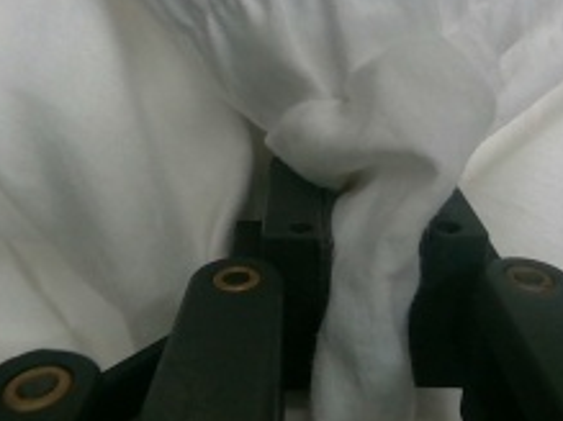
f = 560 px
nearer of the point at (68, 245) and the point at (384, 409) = point at (384, 409)
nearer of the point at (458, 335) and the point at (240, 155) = point at (458, 335)
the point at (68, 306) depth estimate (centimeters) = 10.1
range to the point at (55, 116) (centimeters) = 9.3
